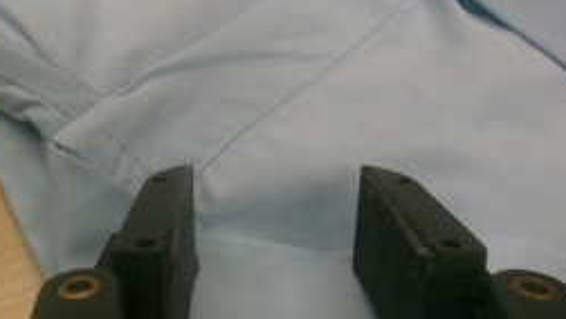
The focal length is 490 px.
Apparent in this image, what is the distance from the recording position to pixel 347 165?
0.427 ft

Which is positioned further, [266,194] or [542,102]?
[542,102]

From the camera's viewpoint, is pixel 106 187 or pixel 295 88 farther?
pixel 295 88

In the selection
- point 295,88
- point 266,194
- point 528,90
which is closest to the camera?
point 266,194

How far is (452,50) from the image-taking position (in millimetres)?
189

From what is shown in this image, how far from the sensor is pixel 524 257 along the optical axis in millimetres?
142

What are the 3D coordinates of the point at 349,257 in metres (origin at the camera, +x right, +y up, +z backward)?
(0.014, -0.021, -0.109)

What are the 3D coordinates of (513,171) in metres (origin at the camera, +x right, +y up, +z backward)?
(0.074, -0.004, -0.167)

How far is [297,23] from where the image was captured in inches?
6.54

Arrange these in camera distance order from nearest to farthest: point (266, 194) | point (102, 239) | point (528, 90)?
point (102, 239)
point (266, 194)
point (528, 90)

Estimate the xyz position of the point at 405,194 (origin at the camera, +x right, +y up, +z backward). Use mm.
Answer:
(22, -6, -91)

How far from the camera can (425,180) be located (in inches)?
5.64

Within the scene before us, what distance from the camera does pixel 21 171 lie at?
3.67 inches

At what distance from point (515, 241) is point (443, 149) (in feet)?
0.109

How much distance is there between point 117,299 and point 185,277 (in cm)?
2.1

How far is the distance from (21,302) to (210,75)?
0.073m

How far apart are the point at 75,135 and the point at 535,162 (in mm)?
149

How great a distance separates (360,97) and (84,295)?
113 mm

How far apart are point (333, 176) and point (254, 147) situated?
2.1 centimetres

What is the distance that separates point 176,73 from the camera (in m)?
0.123

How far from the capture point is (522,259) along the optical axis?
0.140m

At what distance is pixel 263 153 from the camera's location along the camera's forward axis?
121mm

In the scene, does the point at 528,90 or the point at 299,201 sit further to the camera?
the point at 528,90
